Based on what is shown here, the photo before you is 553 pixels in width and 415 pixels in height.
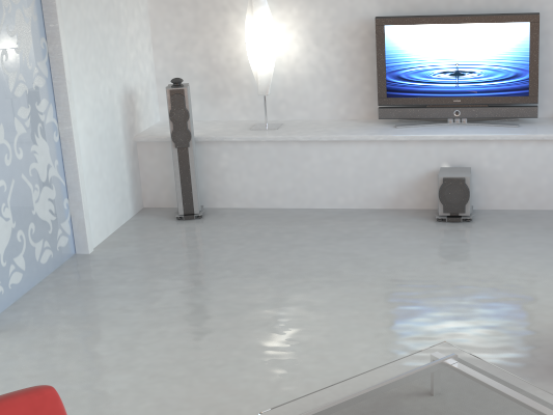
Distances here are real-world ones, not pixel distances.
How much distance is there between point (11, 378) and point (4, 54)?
2.17 meters

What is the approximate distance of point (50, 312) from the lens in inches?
241

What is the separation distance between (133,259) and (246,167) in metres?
1.45

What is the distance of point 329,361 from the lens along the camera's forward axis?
5.14 metres

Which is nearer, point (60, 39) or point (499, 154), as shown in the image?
point (60, 39)

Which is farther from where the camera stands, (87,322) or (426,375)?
(87,322)

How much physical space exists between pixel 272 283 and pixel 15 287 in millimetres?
1709

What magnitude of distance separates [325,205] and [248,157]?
0.78 metres

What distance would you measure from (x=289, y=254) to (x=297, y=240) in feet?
1.06

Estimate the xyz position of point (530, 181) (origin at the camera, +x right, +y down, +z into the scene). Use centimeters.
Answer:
(208, -22, 740)

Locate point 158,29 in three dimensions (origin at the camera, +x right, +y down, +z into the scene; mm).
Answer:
(-1051, -1595, 8371)

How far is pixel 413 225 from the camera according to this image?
7.29 metres

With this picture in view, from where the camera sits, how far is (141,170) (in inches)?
322

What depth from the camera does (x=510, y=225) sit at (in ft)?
23.4

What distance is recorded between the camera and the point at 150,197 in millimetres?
8224

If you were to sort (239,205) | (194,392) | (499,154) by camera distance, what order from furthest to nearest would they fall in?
(239,205), (499,154), (194,392)

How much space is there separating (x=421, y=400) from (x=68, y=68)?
13.0 feet

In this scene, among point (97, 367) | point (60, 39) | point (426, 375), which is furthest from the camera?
point (60, 39)

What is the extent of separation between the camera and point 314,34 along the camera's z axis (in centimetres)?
805

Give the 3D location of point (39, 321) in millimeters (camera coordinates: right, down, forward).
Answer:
(-1488, 719, 6000)

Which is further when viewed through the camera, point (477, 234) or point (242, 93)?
point (242, 93)

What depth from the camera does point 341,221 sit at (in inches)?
296

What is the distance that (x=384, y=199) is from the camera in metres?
7.74
